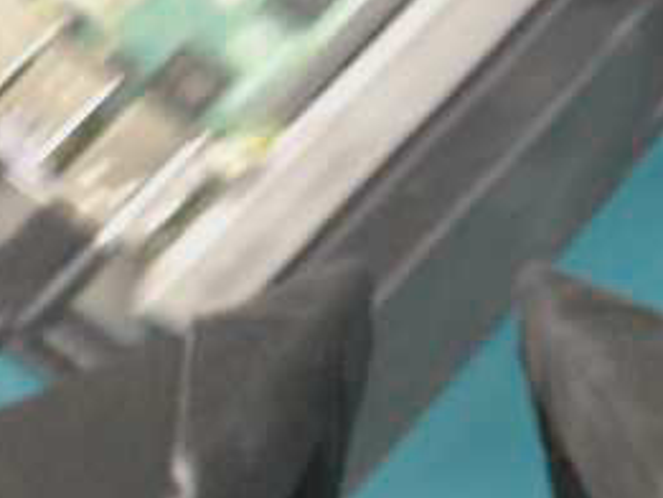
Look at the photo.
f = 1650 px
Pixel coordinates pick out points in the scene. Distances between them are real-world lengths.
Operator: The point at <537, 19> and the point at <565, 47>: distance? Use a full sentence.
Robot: Going straight from the point at <537, 19> to the point at <565, 47> covers 0.3 inches.
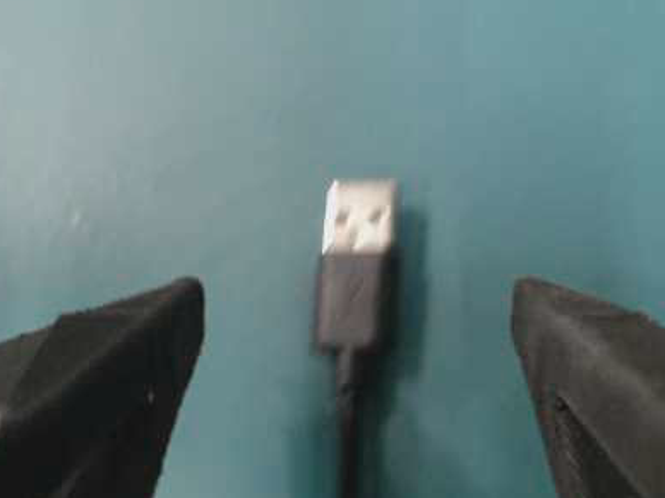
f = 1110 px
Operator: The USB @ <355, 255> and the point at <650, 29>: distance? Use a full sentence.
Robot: Going straight from the USB @ <355, 255> to the point at <650, 29> covers 3.0 inches.
